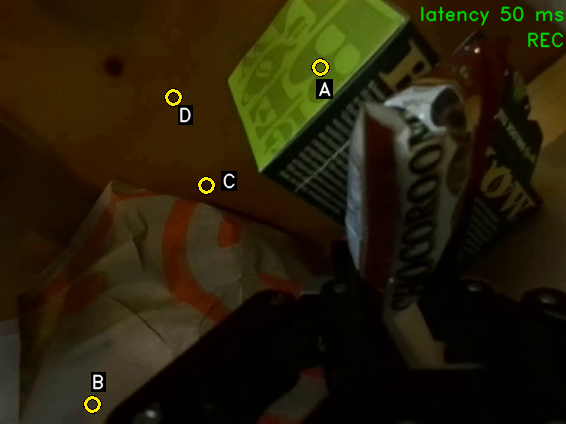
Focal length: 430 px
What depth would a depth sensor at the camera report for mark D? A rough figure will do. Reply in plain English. In this image, the depth of mark D is roughly 22 centimeters.
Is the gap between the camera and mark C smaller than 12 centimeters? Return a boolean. False
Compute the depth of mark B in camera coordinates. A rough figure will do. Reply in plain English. Looking through the camera, mark B is about 15 centimeters away.
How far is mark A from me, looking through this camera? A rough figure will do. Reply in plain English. The depth of mark A is 16 centimeters.
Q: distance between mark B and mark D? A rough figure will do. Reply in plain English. A straight line from mark B to mark D would be 14 centimeters long.
